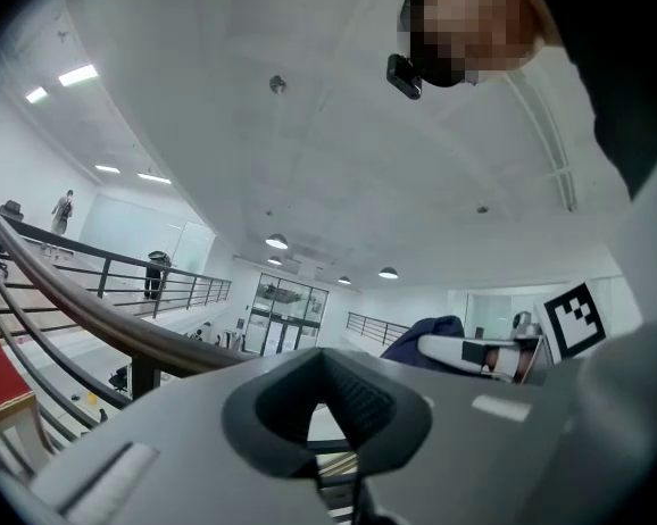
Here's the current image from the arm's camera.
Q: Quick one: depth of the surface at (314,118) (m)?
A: 1.88 m
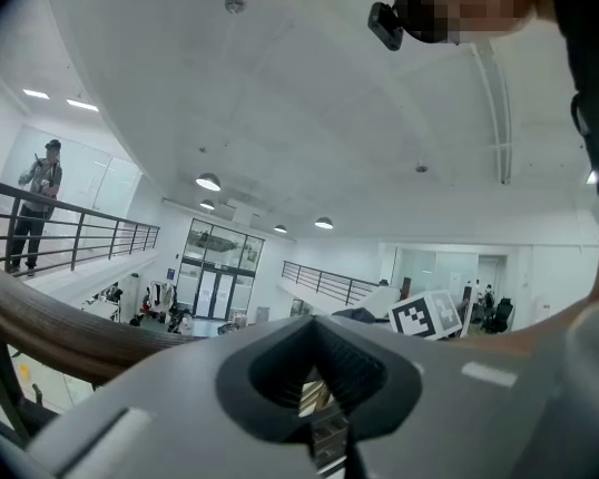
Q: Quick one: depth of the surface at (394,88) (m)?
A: 1.41 m
